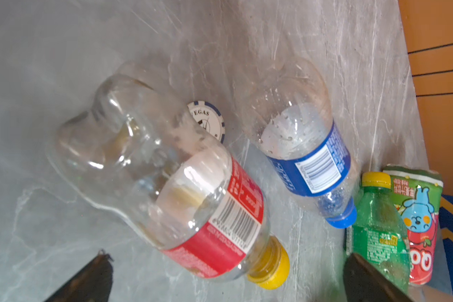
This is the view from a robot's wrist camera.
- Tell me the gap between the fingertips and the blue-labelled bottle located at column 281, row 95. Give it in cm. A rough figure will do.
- 9 cm.
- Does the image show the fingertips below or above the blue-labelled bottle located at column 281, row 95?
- Below.
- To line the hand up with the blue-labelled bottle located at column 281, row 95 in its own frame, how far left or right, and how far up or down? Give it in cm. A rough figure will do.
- 3 cm to the right, 4 cm up.
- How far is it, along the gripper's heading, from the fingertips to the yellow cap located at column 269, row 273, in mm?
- 40 mm.
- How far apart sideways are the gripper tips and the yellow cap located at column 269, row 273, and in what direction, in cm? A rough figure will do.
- 3 cm to the right.
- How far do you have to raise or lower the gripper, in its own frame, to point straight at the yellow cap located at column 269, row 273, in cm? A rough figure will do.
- 6 cm down.
